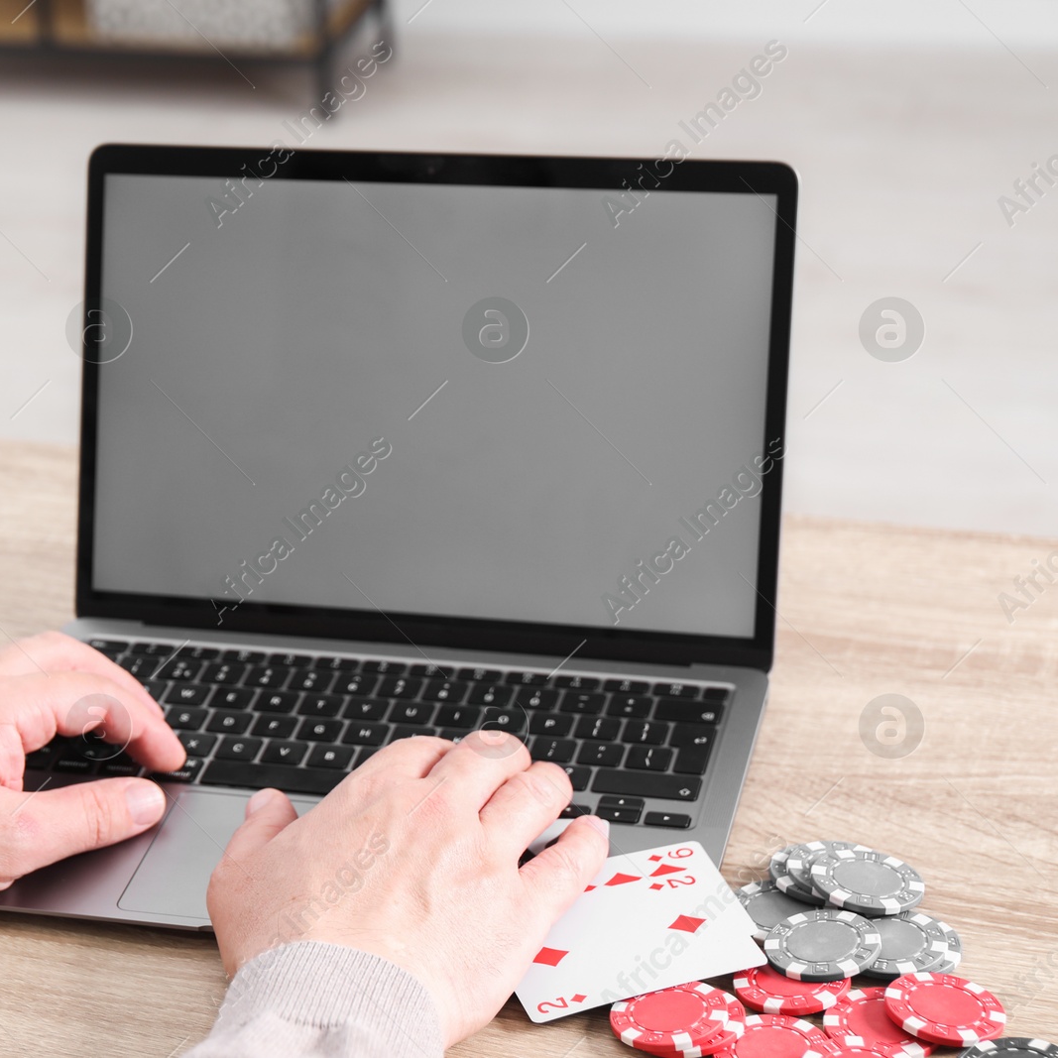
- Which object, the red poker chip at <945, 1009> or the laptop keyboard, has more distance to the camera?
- The laptop keyboard.
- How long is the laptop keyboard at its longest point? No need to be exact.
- 27 cm.
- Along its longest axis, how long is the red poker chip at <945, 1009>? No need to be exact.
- 4 cm.
